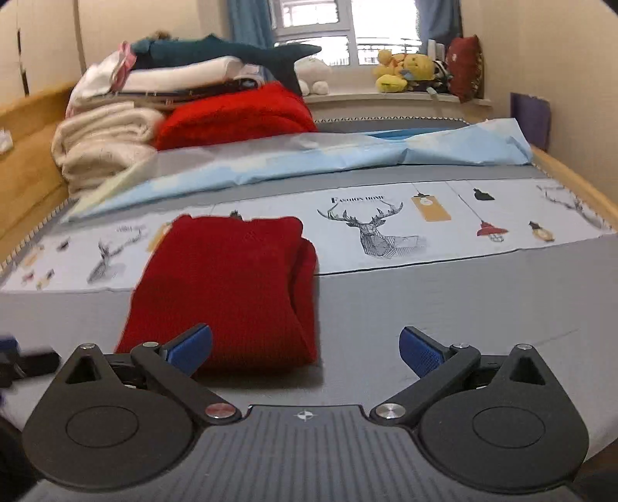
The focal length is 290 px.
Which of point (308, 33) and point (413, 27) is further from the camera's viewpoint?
point (308, 33)

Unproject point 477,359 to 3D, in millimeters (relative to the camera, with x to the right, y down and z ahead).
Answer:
(55, 32, 76)

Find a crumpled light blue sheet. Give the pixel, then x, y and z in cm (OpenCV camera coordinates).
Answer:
[348, 155], at (13.0, -31.8, 84.3)

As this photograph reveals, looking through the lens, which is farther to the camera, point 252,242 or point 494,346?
point 252,242

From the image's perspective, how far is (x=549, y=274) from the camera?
1.233 feet

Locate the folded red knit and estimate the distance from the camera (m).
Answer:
(228, 286), 0.334 m

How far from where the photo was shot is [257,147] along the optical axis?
3.032 ft

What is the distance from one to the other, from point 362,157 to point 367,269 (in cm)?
47.8

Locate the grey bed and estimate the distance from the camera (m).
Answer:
[444,309], 0.368 m

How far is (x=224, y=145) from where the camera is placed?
36.30 inches

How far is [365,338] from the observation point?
0.35m

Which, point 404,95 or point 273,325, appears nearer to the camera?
point 273,325

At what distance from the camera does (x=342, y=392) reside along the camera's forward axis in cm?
29.7

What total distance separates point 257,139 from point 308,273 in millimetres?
674

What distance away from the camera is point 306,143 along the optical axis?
92.1 centimetres

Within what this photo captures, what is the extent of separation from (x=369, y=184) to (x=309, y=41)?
71.73 inches

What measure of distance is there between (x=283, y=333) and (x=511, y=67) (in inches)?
68.10

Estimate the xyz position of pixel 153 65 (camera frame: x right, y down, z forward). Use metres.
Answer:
(-0.639, -0.812, 0.891)

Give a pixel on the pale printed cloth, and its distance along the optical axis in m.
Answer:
(444,228), 0.522 m

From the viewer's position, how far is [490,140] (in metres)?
0.79

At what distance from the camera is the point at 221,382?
0.32 metres
